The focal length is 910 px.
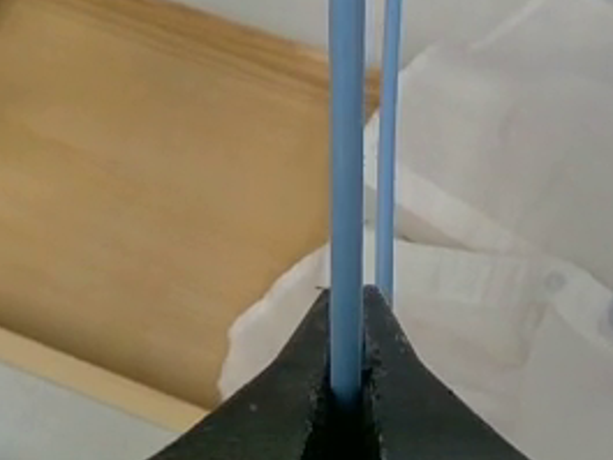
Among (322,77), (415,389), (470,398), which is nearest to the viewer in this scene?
(415,389)

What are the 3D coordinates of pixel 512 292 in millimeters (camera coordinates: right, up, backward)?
(117, -35, -508)

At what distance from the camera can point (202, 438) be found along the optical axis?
3.55 inches

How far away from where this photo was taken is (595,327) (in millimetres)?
505

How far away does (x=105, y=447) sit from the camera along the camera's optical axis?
53.8 centimetres

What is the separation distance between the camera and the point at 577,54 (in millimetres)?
577

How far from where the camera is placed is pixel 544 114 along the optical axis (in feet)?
1.743

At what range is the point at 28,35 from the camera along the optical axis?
616 millimetres

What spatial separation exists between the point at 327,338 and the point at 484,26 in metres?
0.521

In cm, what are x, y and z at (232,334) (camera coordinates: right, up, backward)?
(-4.2, -5.9, -52.9)

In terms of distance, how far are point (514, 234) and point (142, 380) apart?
9.17 inches

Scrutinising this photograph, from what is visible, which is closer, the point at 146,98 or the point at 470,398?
the point at 470,398

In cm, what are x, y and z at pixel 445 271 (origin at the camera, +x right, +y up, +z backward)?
(7.7, -2.3, -49.8)

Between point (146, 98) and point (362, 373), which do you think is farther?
point (146, 98)

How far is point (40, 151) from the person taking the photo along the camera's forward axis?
592 mm

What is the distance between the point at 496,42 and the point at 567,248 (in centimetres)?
15.1

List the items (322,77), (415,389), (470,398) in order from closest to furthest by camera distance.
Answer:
1. (415,389)
2. (470,398)
3. (322,77)

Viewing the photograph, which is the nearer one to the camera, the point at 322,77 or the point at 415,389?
the point at 415,389

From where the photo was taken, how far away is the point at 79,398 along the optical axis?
0.548m

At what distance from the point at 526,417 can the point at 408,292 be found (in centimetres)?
9.2

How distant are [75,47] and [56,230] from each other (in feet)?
0.418

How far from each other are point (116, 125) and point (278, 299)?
16.5 centimetres

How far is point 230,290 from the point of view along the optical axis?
556 mm
